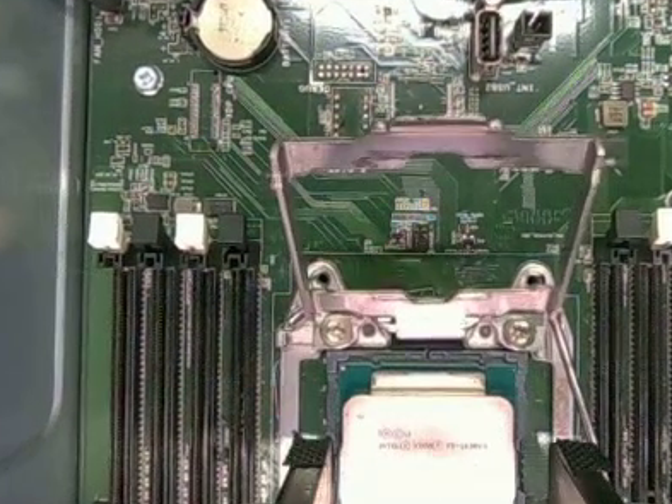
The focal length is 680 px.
the coin battery at pixel (233, 24) camera range (mm) = 174
the cpu at pixel (430, 479) depth from viewpoint (mm) = 171
depth at the spot at (219, 154) (mm) = 182
the spot at (589, 240) distance to camera (mm) = 173
the spot at (428, 258) z-depth (mm) = 177
foreground pick, the spot at (5, 111) vs the spot at (55, 229) = spot at (5, 111)
camera depth of the spot at (77, 433) (mm) = 187
